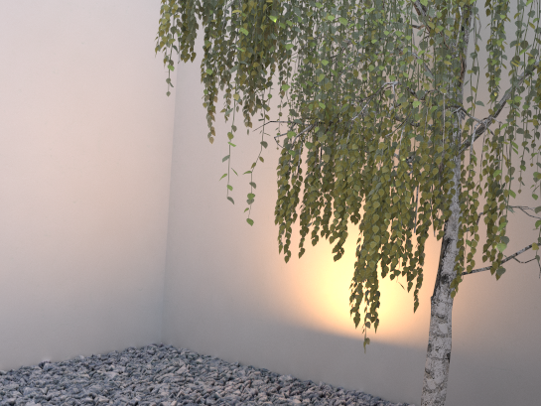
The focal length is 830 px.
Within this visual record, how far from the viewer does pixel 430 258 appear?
4.10 meters

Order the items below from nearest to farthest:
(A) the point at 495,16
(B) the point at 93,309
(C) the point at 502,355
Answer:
1. (A) the point at 495,16
2. (C) the point at 502,355
3. (B) the point at 93,309

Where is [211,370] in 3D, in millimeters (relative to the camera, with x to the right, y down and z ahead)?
(-299, 947, 4793)

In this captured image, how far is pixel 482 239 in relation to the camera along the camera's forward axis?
3900 mm

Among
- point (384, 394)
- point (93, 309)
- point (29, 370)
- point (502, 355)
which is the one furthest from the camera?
point (93, 309)

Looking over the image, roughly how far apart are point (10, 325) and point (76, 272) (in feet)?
1.51

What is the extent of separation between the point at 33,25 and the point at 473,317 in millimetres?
2759

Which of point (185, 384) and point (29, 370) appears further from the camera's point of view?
point (29, 370)

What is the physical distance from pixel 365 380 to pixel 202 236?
1443mm

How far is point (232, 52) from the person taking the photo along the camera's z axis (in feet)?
10.2

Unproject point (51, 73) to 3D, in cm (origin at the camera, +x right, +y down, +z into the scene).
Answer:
(-115, -68, 477)

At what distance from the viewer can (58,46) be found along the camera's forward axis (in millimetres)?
4792

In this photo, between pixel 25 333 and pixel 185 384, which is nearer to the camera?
pixel 185 384

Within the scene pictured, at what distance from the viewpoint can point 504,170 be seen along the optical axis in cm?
383

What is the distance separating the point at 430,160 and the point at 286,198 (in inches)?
25.3

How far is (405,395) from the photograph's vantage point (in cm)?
419

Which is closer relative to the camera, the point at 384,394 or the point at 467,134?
the point at 467,134

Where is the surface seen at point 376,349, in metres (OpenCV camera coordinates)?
(0.57, 0.77, 4.32)

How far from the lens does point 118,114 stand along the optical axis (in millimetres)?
5102

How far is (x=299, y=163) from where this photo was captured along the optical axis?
9.13 ft

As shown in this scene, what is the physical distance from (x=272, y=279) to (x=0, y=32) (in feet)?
6.23

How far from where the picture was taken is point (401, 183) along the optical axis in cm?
242

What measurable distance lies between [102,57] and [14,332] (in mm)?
1581
